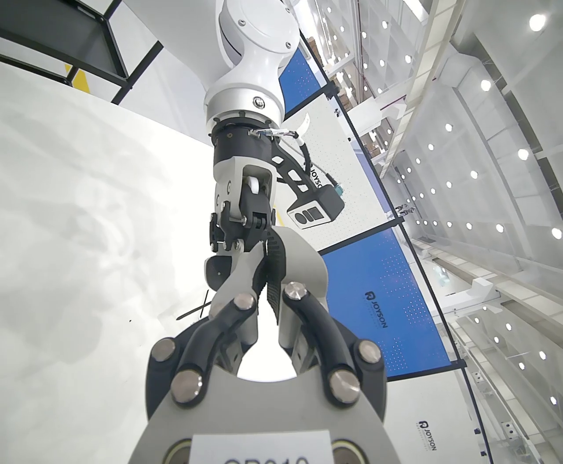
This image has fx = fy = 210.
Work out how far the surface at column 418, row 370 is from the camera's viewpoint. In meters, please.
approx. 1.501 meters
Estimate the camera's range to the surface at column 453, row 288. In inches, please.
approx. 167.7 inches
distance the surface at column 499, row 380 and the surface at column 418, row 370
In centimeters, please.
approx. 378.6 centimeters
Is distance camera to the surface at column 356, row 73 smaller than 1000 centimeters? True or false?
true
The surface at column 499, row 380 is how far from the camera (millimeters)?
approx. 3355 millimeters
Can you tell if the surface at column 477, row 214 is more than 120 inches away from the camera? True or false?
true
